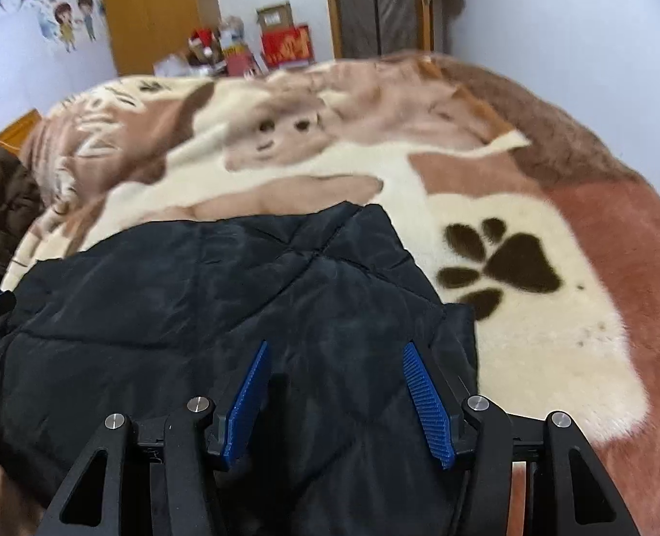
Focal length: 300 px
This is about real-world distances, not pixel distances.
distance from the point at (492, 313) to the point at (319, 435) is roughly 6.6 inches
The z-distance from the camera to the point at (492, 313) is 8.2 inches.
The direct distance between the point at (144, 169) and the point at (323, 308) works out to 20.4 inches.
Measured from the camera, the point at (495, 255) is 9.5 inches away.
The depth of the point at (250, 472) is 3.8 inches.
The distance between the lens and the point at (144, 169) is 18.4 inches.
